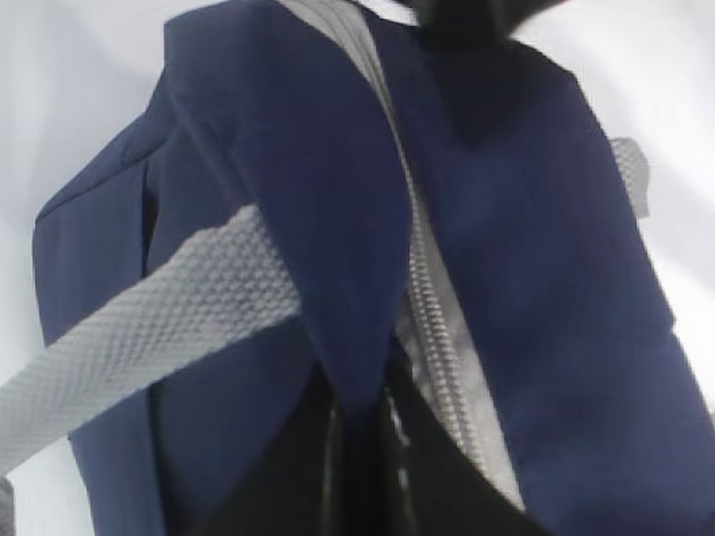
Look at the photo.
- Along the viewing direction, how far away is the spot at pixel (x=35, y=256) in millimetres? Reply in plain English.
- Its depth is about 288 mm.
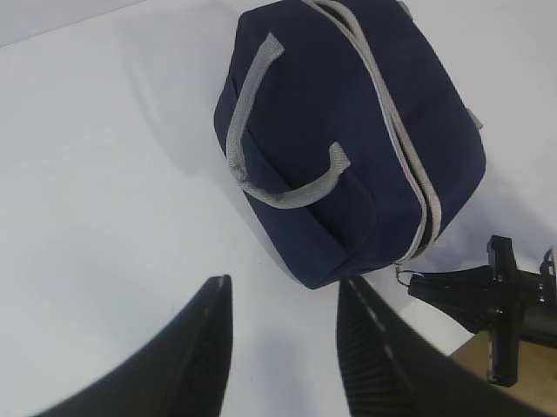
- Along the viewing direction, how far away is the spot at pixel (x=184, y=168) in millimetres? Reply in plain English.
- Its depth is about 513 mm.
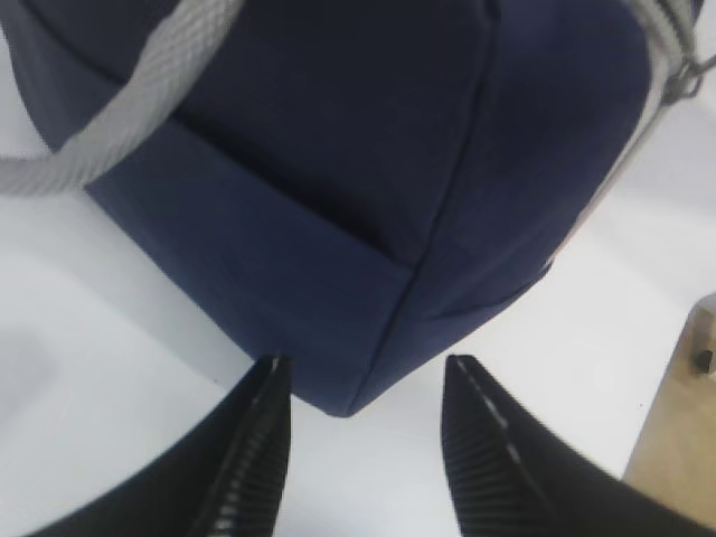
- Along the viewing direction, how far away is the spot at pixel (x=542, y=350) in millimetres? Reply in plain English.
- Its depth is about 320 mm.
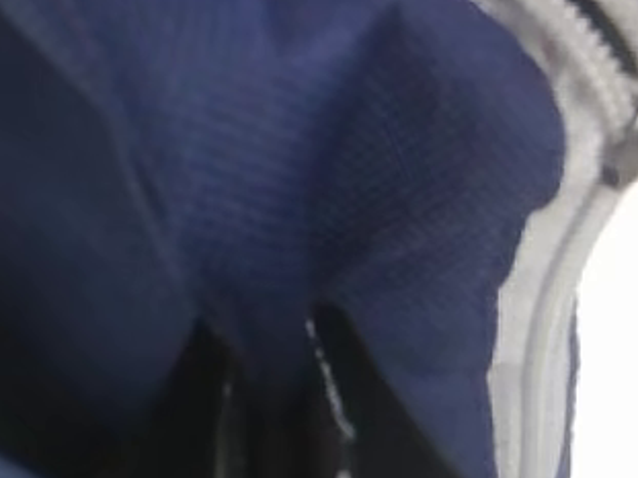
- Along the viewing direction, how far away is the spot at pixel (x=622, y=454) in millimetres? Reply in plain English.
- Its depth is about 328 mm.
